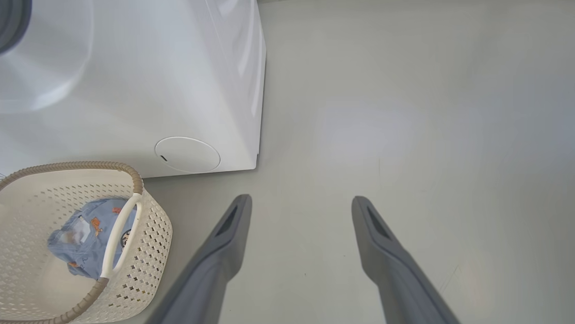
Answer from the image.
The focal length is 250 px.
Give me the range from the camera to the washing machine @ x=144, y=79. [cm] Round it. 30 cm
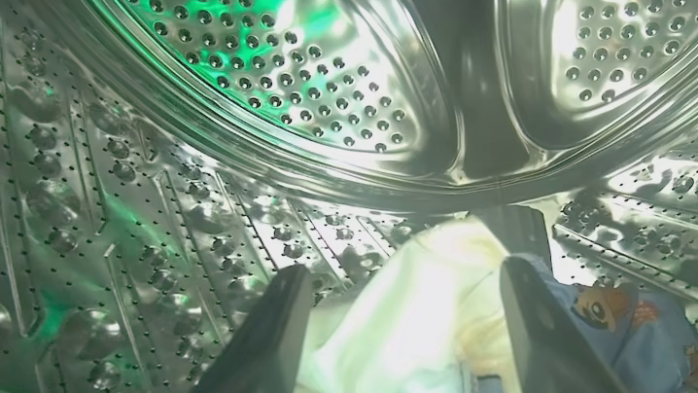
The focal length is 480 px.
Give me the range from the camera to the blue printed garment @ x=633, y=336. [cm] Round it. 24 cm
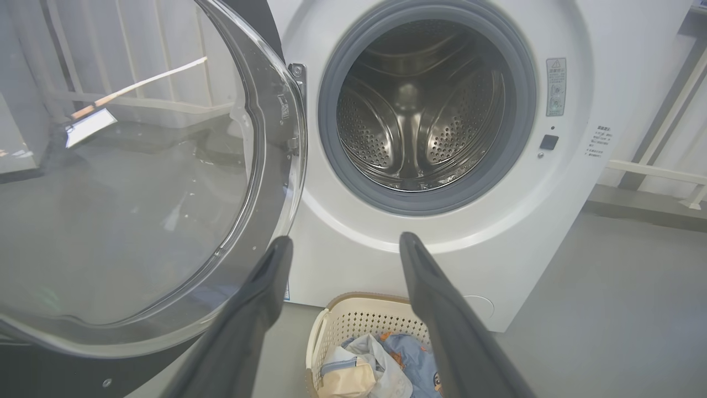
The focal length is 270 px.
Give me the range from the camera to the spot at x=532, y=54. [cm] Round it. 36 cm
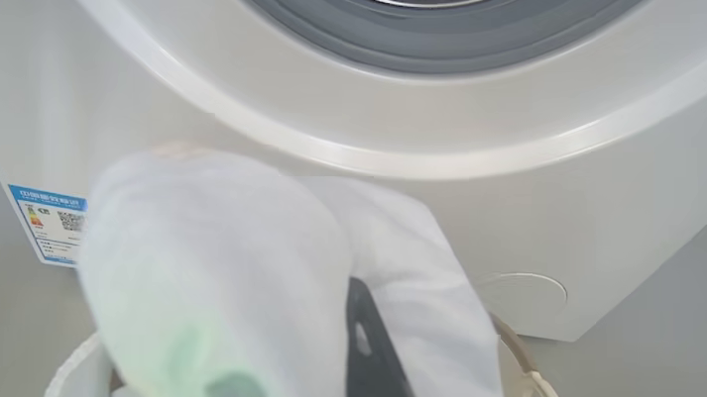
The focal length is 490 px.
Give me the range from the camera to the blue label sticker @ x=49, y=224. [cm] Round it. 42 cm
